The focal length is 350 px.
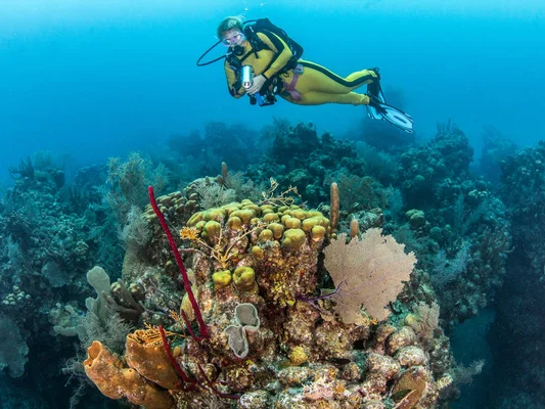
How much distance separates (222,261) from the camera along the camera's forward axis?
10.2ft

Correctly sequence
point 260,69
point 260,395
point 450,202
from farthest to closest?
point 450,202 > point 260,69 > point 260,395

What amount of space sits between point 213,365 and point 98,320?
2222 millimetres

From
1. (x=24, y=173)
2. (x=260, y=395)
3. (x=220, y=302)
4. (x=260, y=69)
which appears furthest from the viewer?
(x=24, y=173)

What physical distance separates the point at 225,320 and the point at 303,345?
0.75 meters

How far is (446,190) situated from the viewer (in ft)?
35.8

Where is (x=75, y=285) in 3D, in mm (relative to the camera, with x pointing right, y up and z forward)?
(-4420, -1821, 7828)

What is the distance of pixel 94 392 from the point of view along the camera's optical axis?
6.65 m

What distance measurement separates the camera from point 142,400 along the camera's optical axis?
111 inches

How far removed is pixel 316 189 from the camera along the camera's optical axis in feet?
28.9

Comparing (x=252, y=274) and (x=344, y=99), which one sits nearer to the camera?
(x=252, y=274)

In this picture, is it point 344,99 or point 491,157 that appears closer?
point 344,99

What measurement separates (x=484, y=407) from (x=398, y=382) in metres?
6.43

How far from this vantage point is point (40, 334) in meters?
7.47

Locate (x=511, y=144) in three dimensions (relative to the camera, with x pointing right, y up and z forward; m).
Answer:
(14.65, 3.66, 21.33)

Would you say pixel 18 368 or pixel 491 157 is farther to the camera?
pixel 491 157

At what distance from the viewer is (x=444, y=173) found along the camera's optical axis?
12786 millimetres

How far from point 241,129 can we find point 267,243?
24.6 metres

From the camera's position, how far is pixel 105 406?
640 cm

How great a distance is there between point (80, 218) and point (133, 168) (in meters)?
4.07

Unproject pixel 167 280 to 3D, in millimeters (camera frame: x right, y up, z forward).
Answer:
(-1427, -1033, 4737)

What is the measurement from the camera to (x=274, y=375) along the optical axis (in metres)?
2.82

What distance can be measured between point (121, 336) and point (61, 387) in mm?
5087
